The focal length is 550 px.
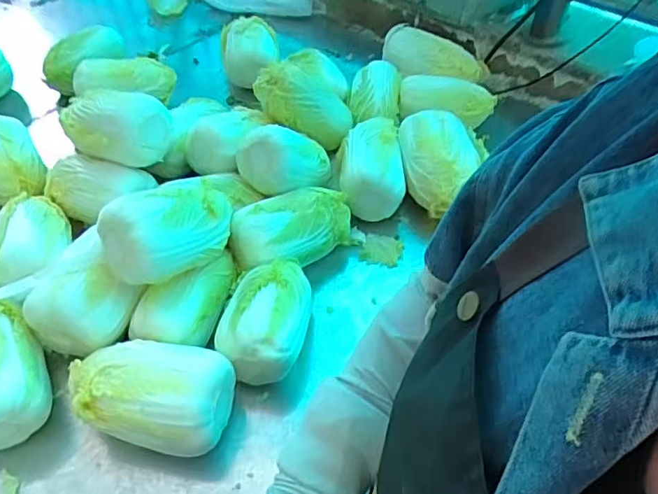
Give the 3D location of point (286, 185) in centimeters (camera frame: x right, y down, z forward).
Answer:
(-5.7, -8.2, 72.9)

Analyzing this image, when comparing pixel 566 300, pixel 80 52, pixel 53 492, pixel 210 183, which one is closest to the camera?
pixel 566 300

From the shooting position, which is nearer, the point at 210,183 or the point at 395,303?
the point at 395,303

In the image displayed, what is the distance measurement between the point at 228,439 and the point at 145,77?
0.59 meters

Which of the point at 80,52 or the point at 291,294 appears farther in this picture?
the point at 80,52

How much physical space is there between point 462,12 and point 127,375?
0.82 meters

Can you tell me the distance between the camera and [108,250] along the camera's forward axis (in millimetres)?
594

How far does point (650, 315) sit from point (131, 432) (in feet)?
1.65

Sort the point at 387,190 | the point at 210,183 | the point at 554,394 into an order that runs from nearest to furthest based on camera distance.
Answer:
the point at 554,394 < the point at 210,183 < the point at 387,190

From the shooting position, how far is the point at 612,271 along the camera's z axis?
202mm

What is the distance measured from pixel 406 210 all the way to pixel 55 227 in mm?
480

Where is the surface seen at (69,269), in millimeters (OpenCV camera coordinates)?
(-289, 24, 603)

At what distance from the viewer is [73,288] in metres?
0.59

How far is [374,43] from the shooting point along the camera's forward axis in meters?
1.05

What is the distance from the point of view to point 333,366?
657 millimetres

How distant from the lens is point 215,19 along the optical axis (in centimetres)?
108.8

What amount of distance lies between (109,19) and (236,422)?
121.1 centimetres

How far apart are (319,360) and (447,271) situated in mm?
360

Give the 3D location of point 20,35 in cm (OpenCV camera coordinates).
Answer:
(-67.3, -46.2, 118.2)

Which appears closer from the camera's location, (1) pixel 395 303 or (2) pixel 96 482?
(1) pixel 395 303

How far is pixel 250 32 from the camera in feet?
2.98

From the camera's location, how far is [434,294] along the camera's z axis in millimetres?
357

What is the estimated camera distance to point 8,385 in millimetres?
547
